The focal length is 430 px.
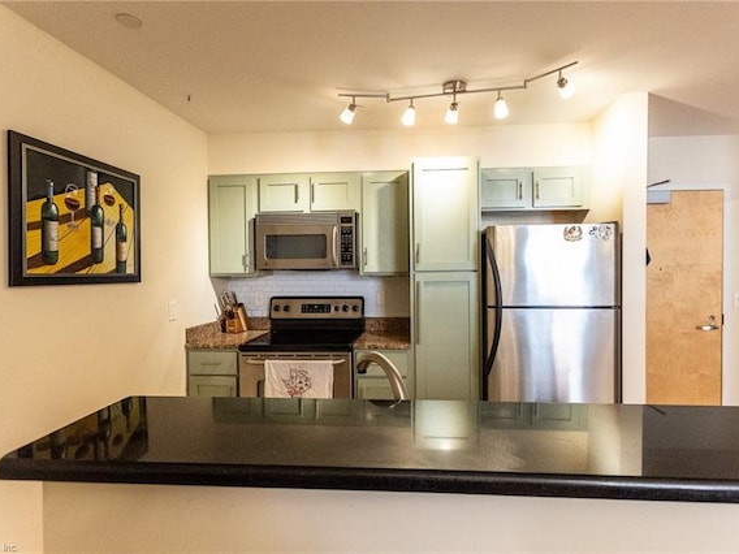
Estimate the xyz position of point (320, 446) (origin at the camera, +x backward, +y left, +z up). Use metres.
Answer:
(-0.89, 0.10, -0.35)

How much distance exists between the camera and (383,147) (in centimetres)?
314

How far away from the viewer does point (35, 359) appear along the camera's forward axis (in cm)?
172

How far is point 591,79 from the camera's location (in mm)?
2198

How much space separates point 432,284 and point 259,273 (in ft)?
4.35

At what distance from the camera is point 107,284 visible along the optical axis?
6.96 feet

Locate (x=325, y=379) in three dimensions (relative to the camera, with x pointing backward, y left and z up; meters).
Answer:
(-2.69, 0.27, -0.64)

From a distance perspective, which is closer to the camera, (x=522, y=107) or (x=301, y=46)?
(x=301, y=46)

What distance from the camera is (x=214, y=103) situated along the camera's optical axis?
8.55 ft

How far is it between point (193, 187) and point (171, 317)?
3.05 ft

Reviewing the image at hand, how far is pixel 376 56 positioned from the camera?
199cm

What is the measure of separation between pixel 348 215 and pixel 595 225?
159 cm

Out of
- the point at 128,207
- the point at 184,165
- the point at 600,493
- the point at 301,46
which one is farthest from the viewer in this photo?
the point at 184,165

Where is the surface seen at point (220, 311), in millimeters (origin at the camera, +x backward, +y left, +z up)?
(-3373, 1157, -269)

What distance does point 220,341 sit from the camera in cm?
296

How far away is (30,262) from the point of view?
1.68m

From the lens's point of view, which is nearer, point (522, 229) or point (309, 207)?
point (522, 229)

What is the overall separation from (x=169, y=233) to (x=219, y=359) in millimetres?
871

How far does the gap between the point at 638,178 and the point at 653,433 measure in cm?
191

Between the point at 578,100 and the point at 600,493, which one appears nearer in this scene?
the point at 600,493

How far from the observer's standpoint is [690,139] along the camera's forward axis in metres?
3.18

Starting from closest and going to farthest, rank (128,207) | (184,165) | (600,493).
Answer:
(600,493), (128,207), (184,165)

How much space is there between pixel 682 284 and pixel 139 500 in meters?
3.79
